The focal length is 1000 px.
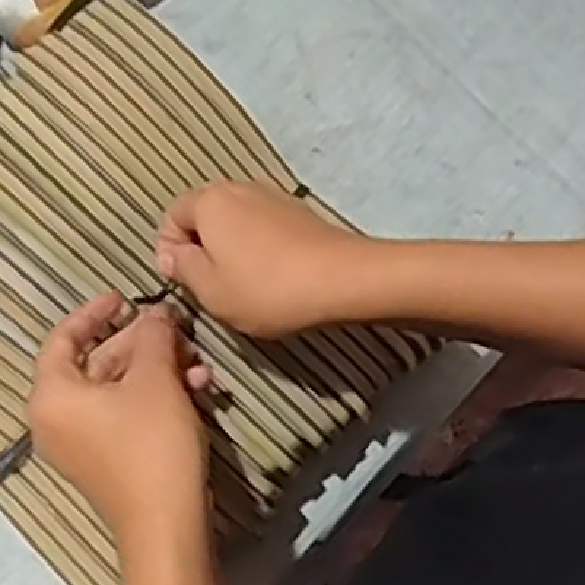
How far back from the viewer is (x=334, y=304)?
1.321 ft

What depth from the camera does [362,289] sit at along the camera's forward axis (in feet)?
1.31

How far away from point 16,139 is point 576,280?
27.8 cm

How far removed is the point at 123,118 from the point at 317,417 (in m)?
0.17

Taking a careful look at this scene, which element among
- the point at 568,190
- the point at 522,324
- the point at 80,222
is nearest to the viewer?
the point at 522,324

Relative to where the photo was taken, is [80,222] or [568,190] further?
[568,190]

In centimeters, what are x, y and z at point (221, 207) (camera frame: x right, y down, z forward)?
(-3.0, -3.6, 43.3)

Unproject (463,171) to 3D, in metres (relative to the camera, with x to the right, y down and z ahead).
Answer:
(0.099, -0.070, 0.576)

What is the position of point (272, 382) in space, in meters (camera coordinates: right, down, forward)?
(-0.009, 0.043, 0.484)

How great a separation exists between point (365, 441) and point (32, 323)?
18.4 cm

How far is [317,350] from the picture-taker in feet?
1.60

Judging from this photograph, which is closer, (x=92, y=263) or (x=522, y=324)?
(x=522, y=324)

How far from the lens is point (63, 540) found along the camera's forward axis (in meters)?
0.48

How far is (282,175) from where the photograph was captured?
51.2 centimetres

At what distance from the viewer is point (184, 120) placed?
49.6 cm

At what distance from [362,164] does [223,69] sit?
9.9cm

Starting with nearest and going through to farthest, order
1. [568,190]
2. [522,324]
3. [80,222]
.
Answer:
[522,324]
[80,222]
[568,190]

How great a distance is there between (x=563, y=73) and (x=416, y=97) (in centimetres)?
9.0

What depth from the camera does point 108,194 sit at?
493mm

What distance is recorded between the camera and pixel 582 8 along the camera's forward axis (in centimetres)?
59.1

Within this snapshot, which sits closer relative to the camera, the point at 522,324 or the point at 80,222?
the point at 522,324

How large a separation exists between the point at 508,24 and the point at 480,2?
0.02 m

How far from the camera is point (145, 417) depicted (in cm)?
40.6
